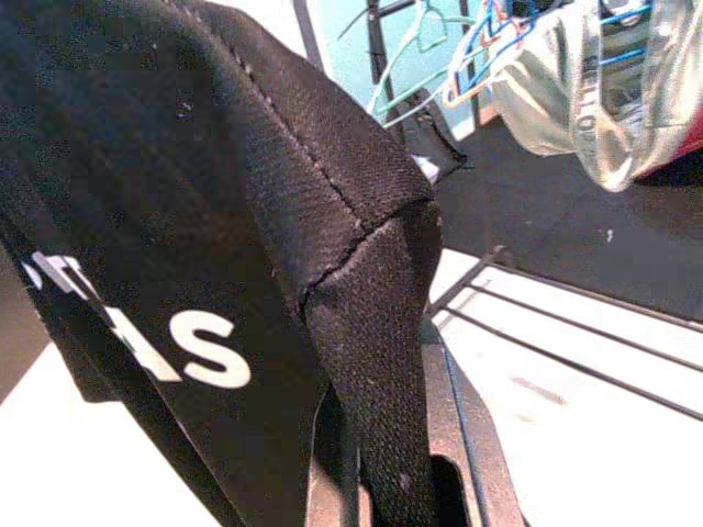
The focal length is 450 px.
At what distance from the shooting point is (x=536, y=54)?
0.525 metres

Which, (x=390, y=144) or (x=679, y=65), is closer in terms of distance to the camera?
(x=390, y=144)

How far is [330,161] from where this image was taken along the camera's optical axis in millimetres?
67

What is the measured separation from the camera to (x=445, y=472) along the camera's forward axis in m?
0.063

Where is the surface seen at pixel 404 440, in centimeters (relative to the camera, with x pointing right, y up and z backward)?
(0.7, -2.7, -6.4)

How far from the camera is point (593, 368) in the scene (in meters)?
0.908

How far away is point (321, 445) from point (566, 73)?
1.888 ft

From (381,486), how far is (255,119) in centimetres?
6.0

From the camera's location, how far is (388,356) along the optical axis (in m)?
0.064

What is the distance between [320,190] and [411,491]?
0.045 metres

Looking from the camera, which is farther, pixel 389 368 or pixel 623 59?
pixel 623 59

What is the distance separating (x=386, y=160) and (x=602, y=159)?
56.9 centimetres

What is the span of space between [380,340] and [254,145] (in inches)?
1.61

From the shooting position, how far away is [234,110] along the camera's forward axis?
81mm

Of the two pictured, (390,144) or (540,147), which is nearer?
(390,144)

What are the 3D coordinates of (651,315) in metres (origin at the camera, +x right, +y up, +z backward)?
(0.655, -0.131, -0.969)

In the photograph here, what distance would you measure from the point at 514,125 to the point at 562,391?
578 millimetres

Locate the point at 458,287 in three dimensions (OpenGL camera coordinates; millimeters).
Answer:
(248, -73, -1042)

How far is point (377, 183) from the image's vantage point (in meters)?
0.066

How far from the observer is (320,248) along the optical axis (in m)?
0.064

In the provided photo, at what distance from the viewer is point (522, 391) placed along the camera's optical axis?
2.999 feet
